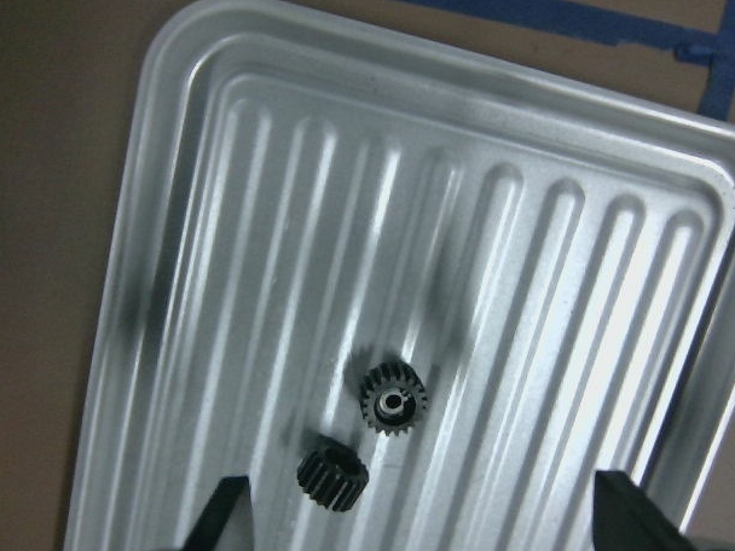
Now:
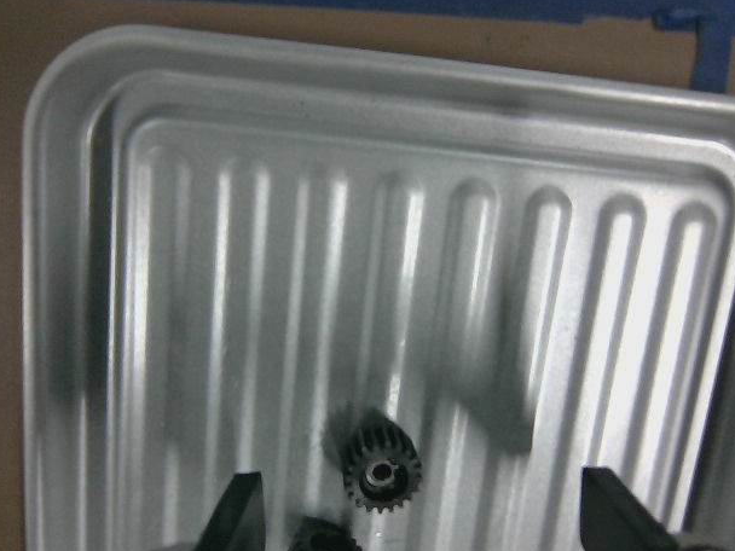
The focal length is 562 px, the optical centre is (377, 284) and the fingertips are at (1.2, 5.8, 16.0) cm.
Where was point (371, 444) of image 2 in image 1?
[388, 375]
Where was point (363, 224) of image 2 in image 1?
[408, 188]
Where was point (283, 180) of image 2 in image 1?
[347, 142]
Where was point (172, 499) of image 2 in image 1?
[208, 403]
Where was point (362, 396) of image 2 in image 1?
[384, 336]
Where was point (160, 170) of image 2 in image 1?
[245, 119]
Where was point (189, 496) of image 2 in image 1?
[223, 402]
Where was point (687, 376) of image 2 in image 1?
[661, 357]
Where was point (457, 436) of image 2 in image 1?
[459, 382]
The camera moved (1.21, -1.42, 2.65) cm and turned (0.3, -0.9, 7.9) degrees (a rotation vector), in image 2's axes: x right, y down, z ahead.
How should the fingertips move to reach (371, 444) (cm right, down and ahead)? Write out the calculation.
Match in image 1: (388, 375)
Lens distortion: small
Corrected for the turn = (388, 375) rotated by (-0.3, 0.9, -7.9) degrees = (409, 375)
Shift in y = 375 - 444 = -69 px
Pixels from centre = 375 - 284 = 91 px
Depth = (focal length * move down - pixels from centre * move ahead) / shift = (562 * (-1.42) - 91 * 2.65) / (-69) = (-798.04 - 241.15) / (-69) = -1039.19 / (-69) = 15.1 cm
Right of the camera = (x - centre x) * depth / focal length = (371 - 377) * 15.1 / 562 = -0.2 cm
Down from the camera = (y - centre y) * depth / focal length = (444 - 284) * 15.1 / 562 = 4.3 cm
From the fingertips = (right, down, depth) - fingertips = (-0.2, 4.3, 15.1) - (1.2, 5.8, 16.0) = (-1.4, -1.5, -0.9) cm
Would the fingertips close on that exact spot? maybe
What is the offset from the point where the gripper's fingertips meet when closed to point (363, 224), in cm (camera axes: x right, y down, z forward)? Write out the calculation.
Match in image 1: (408, 188)
Lens distortion: small
Corrected for the turn = (408, 188) rotated by (-0.3, 0.9, -7.9) degrees = (404, 187)
Shift in x = 404 - 363 = 41 px
Pixels from centre = 404 - 377 = 27 px
Depth = (focal length * move right - pixels from centre * move ahead) / shift = (562 * 1.21 - 27 * 2.65) / 41 = (680.02 - 71.55) / 41 = 608.47 / 41 = 14.8 cm
Right of the camera = (x - centre x) * depth / focal length = (363 - 377) * 14.8 / 562 = -0.4 cm
Down from the camera = (y - centre y) * depth / focal length = (224 - 284) * 14.8 / 562 = -1.6 cm
From the fingertips = (right, down, depth) - fingertips = (-0.4, -1.6, 14.8) - (1.2, 5.8, 16.0) = (-1.6, -7.4, -1.2) cm
Would the fingertips close on that exact spot? no
